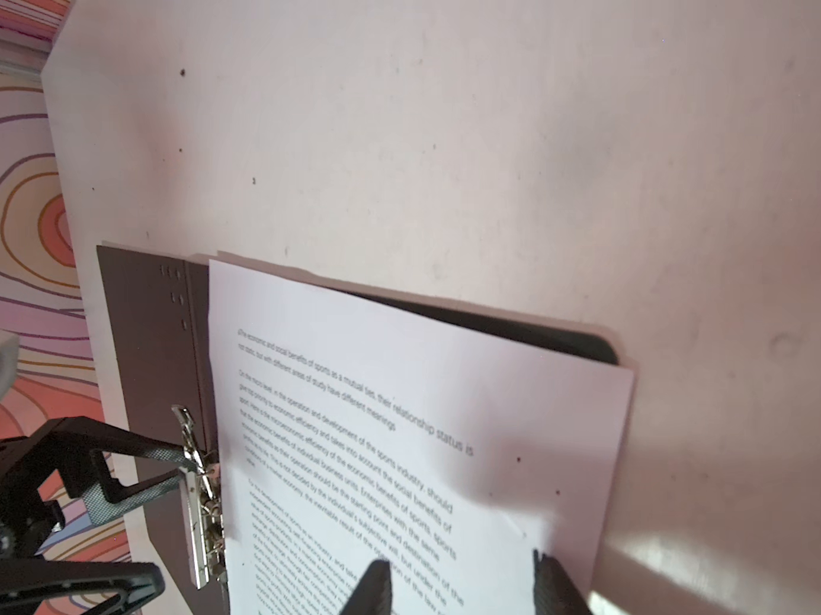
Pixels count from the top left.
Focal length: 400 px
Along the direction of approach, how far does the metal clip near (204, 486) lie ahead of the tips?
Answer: roughly 11.4 cm
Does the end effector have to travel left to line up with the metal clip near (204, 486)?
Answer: yes
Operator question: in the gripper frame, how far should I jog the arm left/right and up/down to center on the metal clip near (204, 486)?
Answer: 14.5 cm to the left, 8.1 cm down
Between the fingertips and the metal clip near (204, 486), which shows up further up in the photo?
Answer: the metal clip near (204, 486)
